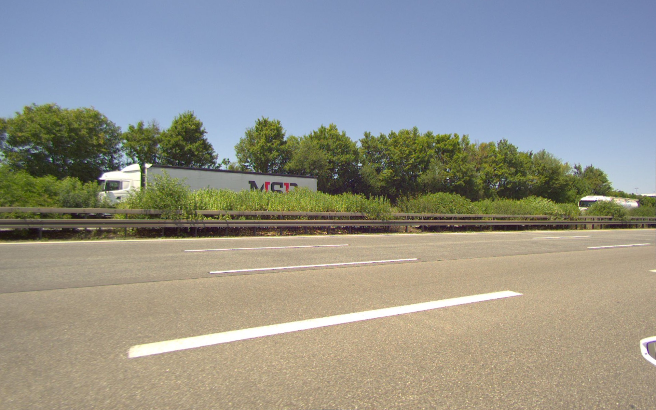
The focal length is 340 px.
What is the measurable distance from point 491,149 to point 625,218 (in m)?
32.5

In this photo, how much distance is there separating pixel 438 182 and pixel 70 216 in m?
52.5

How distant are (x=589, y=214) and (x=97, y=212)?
36713mm

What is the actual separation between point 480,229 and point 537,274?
15.2 metres

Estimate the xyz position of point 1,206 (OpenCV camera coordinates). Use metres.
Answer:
(-11.50, -0.02, 11.76)

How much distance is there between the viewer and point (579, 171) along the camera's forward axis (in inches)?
2985

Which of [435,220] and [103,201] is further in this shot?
[435,220]

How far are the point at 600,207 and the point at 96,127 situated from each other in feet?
164

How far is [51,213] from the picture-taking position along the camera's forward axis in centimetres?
1266

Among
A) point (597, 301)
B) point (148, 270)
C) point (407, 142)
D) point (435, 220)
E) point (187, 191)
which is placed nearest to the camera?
point (597, 301)

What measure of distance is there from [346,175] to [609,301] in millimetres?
46143

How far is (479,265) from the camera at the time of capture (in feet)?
28.4

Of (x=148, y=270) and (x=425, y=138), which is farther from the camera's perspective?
(x=425, y=138)

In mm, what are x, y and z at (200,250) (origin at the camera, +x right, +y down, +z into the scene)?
(-3955, 1259, 10243)

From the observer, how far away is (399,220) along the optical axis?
65.5ft

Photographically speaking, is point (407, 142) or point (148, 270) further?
point (407, 142)

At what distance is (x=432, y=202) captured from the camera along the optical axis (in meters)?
22.5

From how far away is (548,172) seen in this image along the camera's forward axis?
66.3 meters

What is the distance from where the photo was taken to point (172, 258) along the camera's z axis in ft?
28.3

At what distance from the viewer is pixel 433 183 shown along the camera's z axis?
55.5 meters

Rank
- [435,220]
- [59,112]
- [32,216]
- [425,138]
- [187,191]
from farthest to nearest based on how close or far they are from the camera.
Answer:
[425,138]
[59,112]
[435,220]
[187,191]
[32,216]

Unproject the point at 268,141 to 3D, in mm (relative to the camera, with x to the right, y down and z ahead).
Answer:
(-7394, -7502, 39914)

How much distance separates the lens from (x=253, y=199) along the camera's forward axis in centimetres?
1706
